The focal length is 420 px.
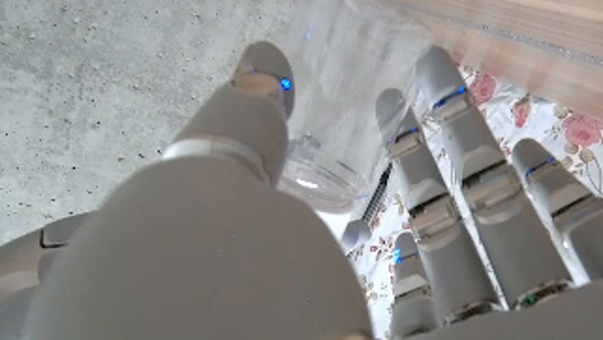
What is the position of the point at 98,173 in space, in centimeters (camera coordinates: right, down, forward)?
(-32.0, 1.1, 77.8)

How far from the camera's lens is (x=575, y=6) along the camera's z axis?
20.9 centimetres

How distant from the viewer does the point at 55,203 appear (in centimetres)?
77.4

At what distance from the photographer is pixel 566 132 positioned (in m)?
0.546

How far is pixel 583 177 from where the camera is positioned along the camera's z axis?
1.670 ft

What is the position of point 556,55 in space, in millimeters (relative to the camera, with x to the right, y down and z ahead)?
(211, -88, 319)

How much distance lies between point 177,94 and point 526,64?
0.559 m

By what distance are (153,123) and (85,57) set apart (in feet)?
0.398

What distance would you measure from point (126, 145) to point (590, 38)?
0.704 m

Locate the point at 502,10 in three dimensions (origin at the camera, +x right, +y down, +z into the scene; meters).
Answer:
(0.147, -0.107, 0.293)

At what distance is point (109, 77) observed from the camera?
2.392 ft

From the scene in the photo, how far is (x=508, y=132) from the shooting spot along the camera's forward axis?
640 mm

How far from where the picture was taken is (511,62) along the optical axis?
1.480ft

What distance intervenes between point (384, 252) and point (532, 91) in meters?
0.393

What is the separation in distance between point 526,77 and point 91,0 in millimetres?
603

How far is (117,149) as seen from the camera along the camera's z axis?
2.533 feet

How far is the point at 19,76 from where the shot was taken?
69.4cm

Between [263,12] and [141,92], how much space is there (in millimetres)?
231
